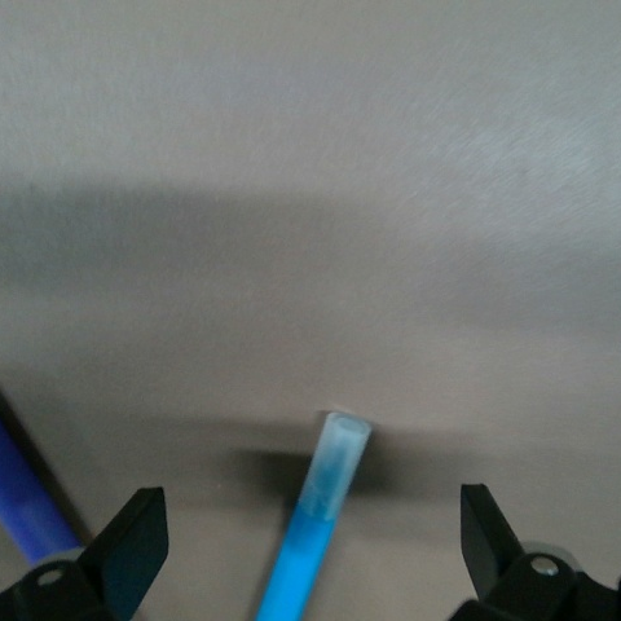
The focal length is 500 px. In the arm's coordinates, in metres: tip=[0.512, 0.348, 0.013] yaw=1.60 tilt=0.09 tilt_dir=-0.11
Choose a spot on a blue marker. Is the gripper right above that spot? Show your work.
Blue marker: at (313, 519)
Spot straight below the gripper: (315, 485)
Offset right in the image ~ -0.001 m
Offset up in the image ~ -0.013 m
Image right, in the arm's axes = (cos(yaw), sin(yaw)) = (cos(1.60), sin(1.60)) = (-0.029, 1.000)
Image up, in the arm's axes = (-sin(yaw), cos(yaw)) = (-1.000, -0.029)
Move = offset right * image right + offset up * image up = -0.001 * (-0.029, 1.000) + (-0.013) * (-1.000, -0.029) = (0.013, -0.001) m
Target = tip + move = (0.512, 0.348) + (0.013, -0.001) = (0.525, 0.347) m
Length of the move = sqrt(0.013**2 + (-0.001)**2) = 0.013 m
Lined up (within 0.02 m)? 0.013 < 0.02, so yes
